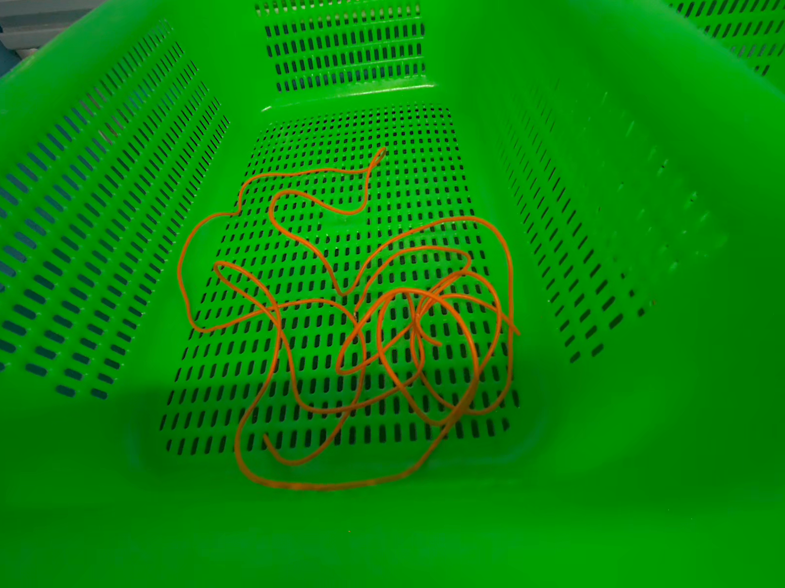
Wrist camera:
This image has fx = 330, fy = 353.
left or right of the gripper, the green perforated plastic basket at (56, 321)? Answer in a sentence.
Measured against the claw, the green perforated plastic basket at (56, 321) lies left.

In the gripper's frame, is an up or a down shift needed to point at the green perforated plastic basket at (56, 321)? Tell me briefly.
It's up.

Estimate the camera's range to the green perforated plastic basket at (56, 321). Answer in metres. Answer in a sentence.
The green perforated plastic basket at (56, 321) appears at a camera distance of 0.138 meters.

